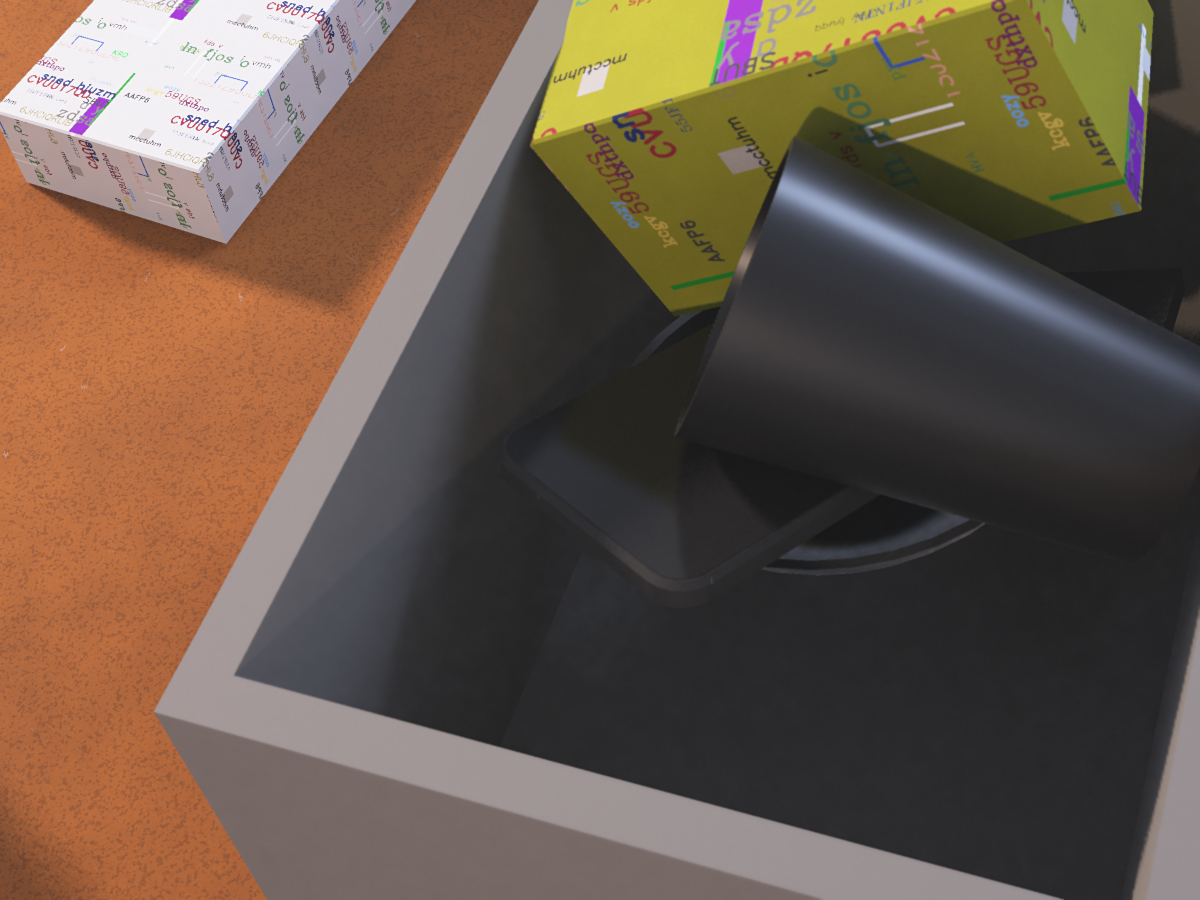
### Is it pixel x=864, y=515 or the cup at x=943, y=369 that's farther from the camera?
Pixel x=864, y=515.

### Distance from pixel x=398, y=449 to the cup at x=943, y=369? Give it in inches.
4.9 inches.

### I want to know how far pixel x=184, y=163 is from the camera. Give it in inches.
26.0 inches.

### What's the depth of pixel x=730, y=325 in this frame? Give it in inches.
15.2 inches.

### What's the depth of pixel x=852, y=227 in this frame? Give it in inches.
15.4 inches.

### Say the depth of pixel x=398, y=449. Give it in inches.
16.9 inches.

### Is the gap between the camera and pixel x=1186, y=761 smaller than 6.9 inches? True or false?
False.

